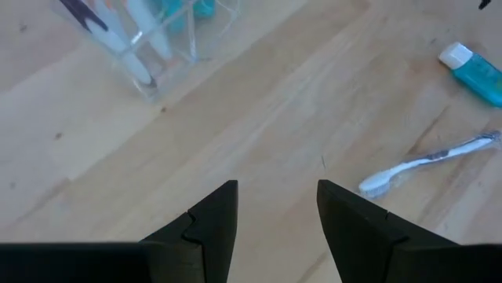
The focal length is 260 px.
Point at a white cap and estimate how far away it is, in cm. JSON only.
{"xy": [456, 55], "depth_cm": 27.5}
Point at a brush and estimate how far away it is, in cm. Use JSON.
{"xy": [375, 185], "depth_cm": 23.2}
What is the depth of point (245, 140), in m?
0.231
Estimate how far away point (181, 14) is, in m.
0.245
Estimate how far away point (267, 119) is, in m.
0.239
